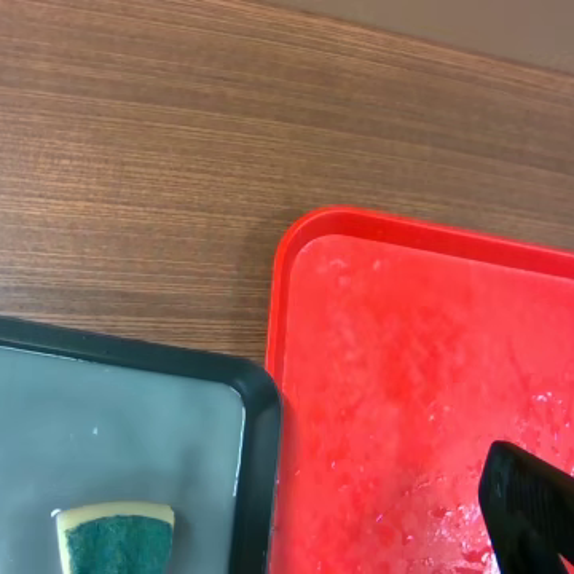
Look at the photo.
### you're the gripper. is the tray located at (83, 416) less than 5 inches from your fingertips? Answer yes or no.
no

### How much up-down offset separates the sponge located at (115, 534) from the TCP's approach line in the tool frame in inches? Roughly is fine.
5 down

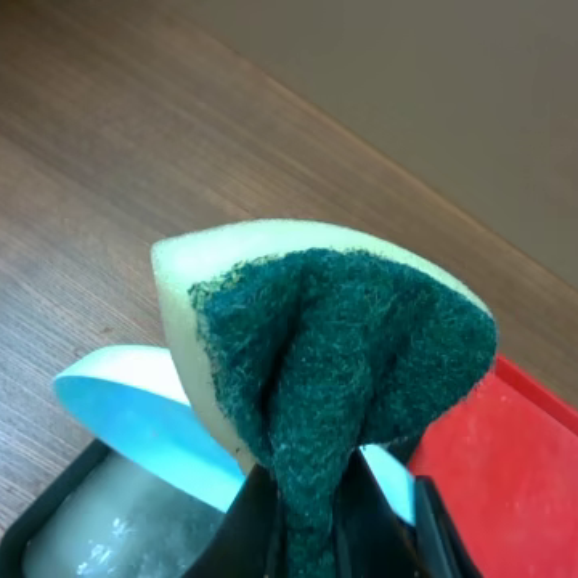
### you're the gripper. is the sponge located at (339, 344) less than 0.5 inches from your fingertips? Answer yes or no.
no

